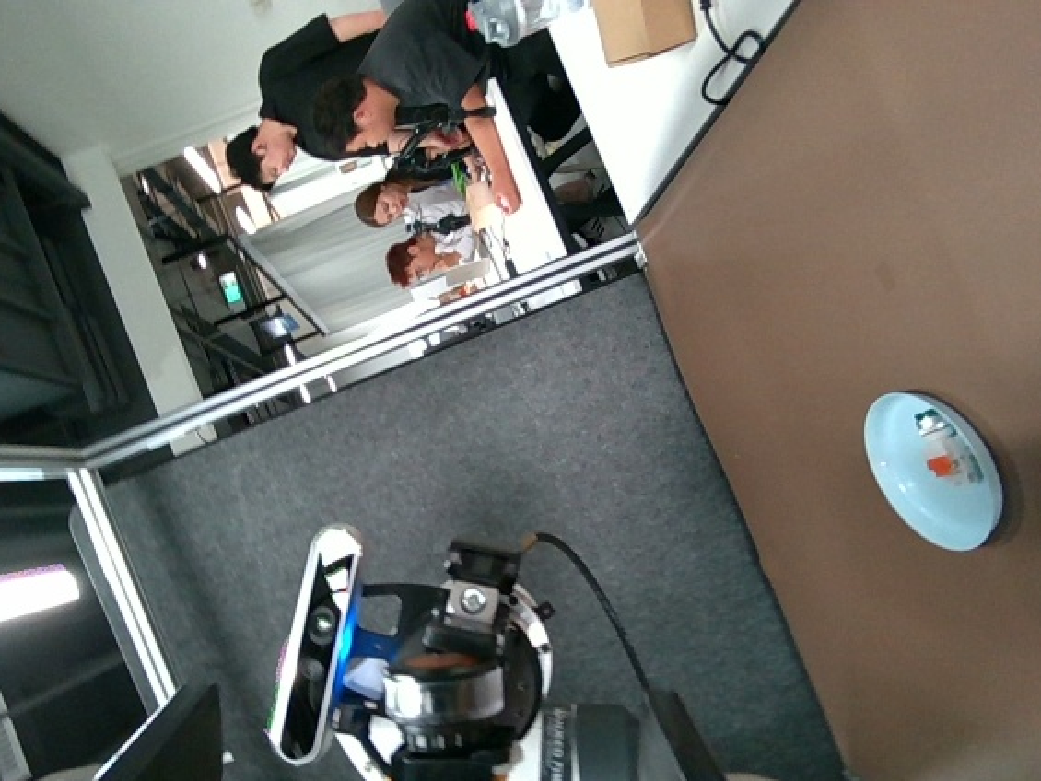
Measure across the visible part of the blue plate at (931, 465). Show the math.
True span ≈ 17.9 cm
Opposite edges: (881, 399), (986, 539)
Span in pixels = sqrt((986 - 881)^2 + (539 - 399)^2) = 175 px
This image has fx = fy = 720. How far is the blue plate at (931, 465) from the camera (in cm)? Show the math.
Distance = focal length * true span / span in pixels = 720 * 17.9 / 175 = 73.6 cm
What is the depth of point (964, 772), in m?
0.97
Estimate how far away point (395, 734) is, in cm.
39.4
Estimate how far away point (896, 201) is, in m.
0.68
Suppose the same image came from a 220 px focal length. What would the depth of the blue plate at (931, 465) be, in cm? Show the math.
Distance = focal length * true span / span in pixels = 220 * 17.9 / 175 = 22.5 cm
